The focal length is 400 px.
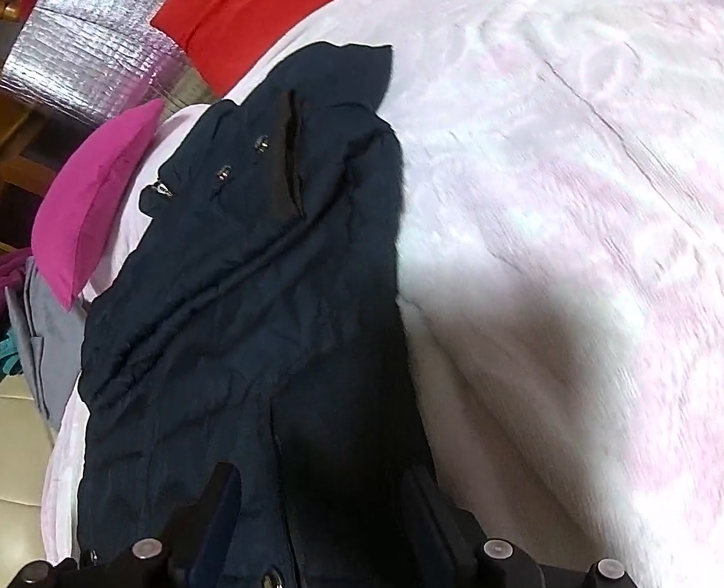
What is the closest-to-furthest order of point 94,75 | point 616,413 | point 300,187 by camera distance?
point 616,413, point 300,187, point 94,75

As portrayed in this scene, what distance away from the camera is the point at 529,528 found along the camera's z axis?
9.8 centimetres

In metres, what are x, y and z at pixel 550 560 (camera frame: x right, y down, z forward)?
(0.060, 0.075, 0.090)

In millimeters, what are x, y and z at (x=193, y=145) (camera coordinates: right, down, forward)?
(-185, -178, 408)

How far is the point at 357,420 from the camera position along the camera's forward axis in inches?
5.45

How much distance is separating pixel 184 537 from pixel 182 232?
239mm

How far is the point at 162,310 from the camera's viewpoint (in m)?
0.27

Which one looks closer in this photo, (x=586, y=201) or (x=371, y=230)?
(x=586, y=201)

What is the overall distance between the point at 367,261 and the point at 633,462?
125 mm

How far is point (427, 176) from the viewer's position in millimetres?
190

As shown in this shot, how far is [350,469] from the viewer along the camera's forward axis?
0.13m

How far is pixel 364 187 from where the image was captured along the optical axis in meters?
0.19

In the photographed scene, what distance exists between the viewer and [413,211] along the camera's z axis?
0.595 ft

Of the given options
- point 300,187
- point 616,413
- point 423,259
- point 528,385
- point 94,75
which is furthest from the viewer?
point 94,75

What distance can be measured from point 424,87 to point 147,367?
1.009ft

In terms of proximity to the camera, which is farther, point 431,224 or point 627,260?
point 431,224

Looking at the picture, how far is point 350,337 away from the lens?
15.6 centimetres

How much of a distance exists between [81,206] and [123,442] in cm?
45.5

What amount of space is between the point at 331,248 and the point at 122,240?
61.8cm

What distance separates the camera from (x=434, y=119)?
215 mm

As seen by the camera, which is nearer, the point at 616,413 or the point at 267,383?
the point at 616,413

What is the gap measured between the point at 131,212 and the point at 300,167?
55.1cm

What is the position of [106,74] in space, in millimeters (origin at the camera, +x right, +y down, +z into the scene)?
(-640, -635, 786)
